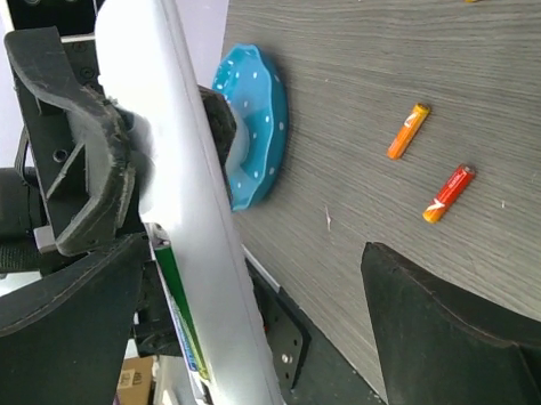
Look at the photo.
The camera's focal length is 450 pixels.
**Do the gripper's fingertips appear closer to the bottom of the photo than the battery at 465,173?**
yep

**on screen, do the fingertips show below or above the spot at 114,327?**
above

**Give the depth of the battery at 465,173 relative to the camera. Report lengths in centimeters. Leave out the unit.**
26.5

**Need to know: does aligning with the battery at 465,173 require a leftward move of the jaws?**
nope

